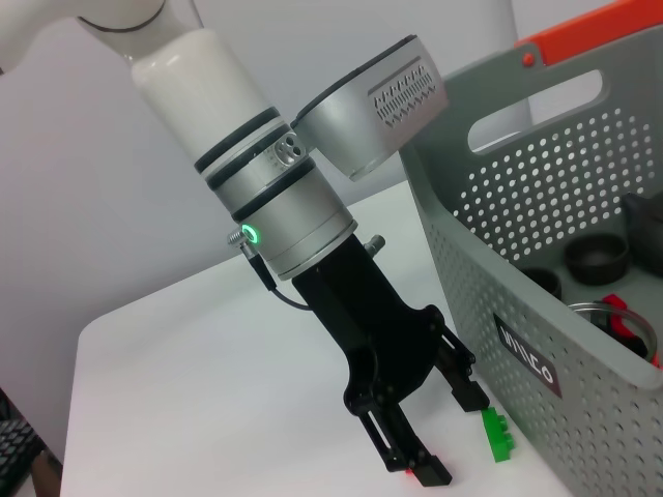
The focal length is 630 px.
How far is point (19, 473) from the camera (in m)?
0.86
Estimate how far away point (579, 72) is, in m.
0.45
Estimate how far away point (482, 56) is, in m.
0.75
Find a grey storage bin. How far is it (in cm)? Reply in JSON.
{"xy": [502, 207], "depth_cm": 47.7}
